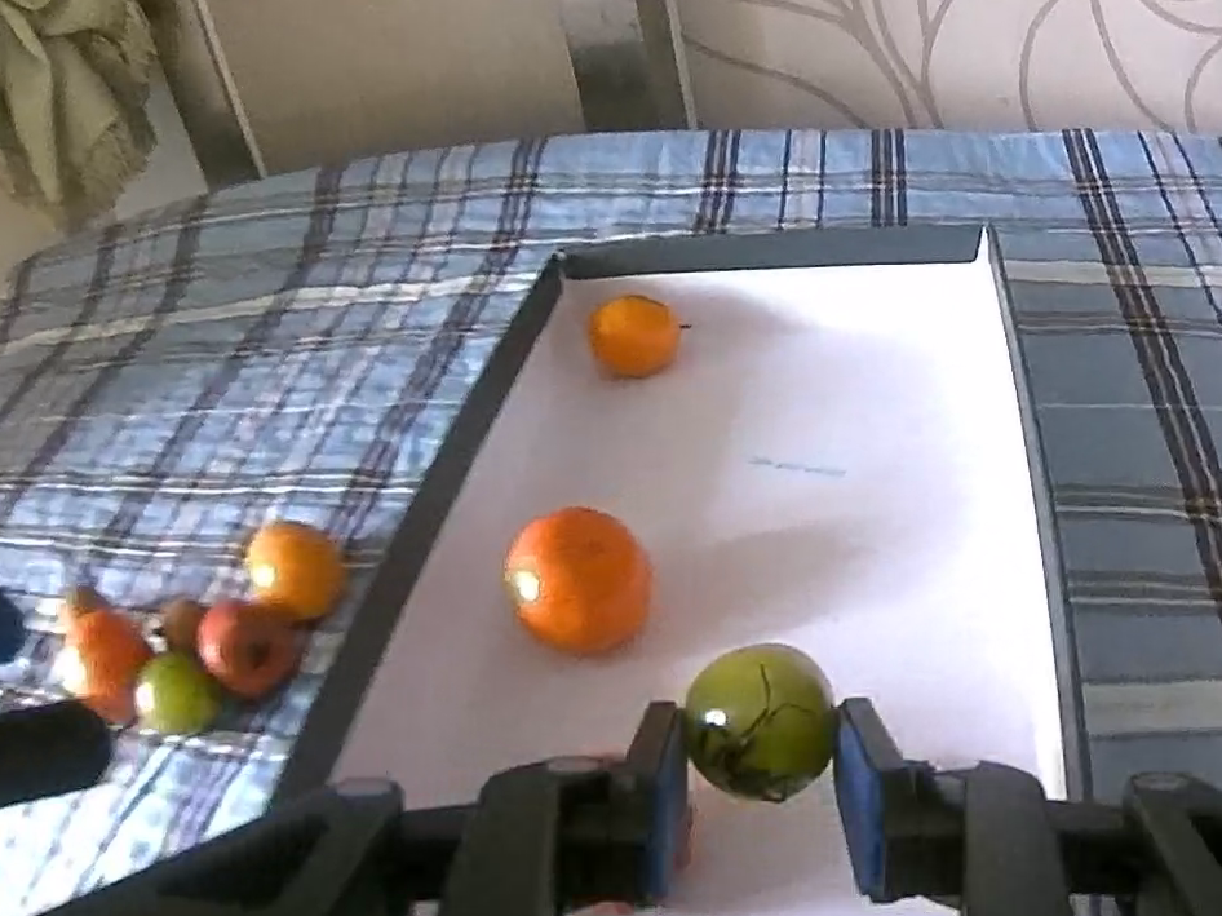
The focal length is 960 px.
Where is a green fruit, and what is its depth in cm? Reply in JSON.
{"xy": [762, 718], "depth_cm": 13.6}
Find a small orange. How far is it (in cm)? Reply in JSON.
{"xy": [576, 572], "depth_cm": 24.8}
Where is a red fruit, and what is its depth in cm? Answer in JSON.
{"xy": [246, 642], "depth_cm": 26.9}
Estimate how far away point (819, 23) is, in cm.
58.7
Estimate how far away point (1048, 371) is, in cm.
34.5
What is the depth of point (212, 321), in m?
0.479
